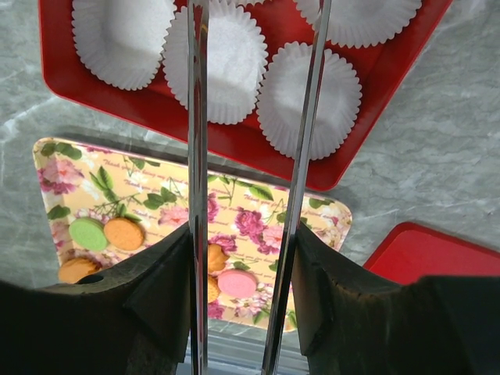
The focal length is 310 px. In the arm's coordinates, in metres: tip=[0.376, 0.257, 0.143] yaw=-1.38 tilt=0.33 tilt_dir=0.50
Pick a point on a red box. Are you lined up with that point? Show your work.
Red box: pixel (383, 66)
Where the gripper would land: (260, 156)
Offset right in the picture ≈ 0.076 m
Offset up in the picture ≈ 0.056 m
Picture right, in the arm's axes = (cos(yaw), sin(yaw)) = (cos(-1.38), sin(-1.38)) = (0.190, -0.982)
Picture up, in the arm's axes = (-sin(yaw), cos(yaw)) = (0.982, 0.190)
Move = offset right · picture right + offset up · picture up = 0.076 · (0.190, -0.982) + 0.056 · (0.982, 0.190) = (0.069, -0.064) m
New position = tip + move = (0.376, 0.257) + (0.069, -0.064) = (0.445, 0.193) m
Distance to move = √(0.069² + (-0.064)²) = 0.094 m
Lined up (within 0.02 m)? 0.094 ≥ 0.02, so no
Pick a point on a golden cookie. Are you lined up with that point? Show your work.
Golden cookie: pixel (123, 233)
Where the gripper would land: (260, 156)
Offset right in the picture ≈ -0.149 m
Offset up in the picture ≈ -0.120 m
Picture right, in the arm's axes = (cos(yaw), sin(yaw)) = (cos(-1.38), sin(-1.38)) = (0.190, -0.982)
Picture up, in the arm's axes = (-sin(yaw), cos(yaw)) = (0.982, 0.190)
Move = offset right · picture right + offset up · picture up = -0.149 · (0.190, -0.982) + (-0.120) · (0.982, 0.190) = (-0.146, 0.124) m
New position = tip + move = (0.376, 0.257) + (-0.146, 0.124) = (0.230, 0.381) m
Distance to move = √((-0.146)² + 0.124²) = 0.192 m
Lined up (within 0.02 m)? 0.192 ≥ 0.02, so no
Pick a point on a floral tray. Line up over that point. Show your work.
Floral tray: pixel (101, 183)
Where the gripper would land: (260, 156)
Offset right in the picture ≈ -0.162 m
Offset up in the picture ≈ -0.062 m
Picture right, in the arm's axes = (cos(yaw), sin(yaw)) = (cos(-1.38), sin(-1.38)) = (0.190, -0.982)
Picture up, in the arm's axes = (-sin(yaw), cos(yaw)) = (0.982, 0.190)
Move = offset right · picture right + offset up · picture up = -0.162 · (0.190, -0.982) + (-0.062) · (0.982, 0.190) = (-0.092, 0.147) m
New position = tip + move = (0.376, 0.257) + (-0.092, 0.147) = (0.284, 0.404) m
Distance to move = √((-0.092)² + 0.147²) = 0.173 m
Lined up already (within 0.02 m)? 0.173 ≥ 0.02, so no
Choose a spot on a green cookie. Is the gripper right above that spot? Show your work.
Green cookie: pixel (86, 230)
Where the gripper would land: (260, 156)
Offset right in the picture ≈ -0.192 m
Offset up in the picture ≈ -0.120 m
Picture right, in the arm's axes = (cos(yaw), sin(yaw)) = (cos(-1.38), sin(-1.38)) = (0.190, -0.982)
Picture up, in the arm's axes = (-sin(yaw), cos(yaw)) = (0.982, 0.190)
Move = offset right · picture right + offset up · picture up = -0.192 · (0.190, -0.982) + (-0.120) · (0.982, 0.190) = (-0.154, 0.166) m
New position = tip + move = (0.376, 0.257) + (-0.154, 0.166) = (0.222, 0.423) m
Distance to move = √((-0.154)² + 0.166²) = 0.226 m
Lined up (within 0.02 m)? 0.226 ≥ 0.02, so no
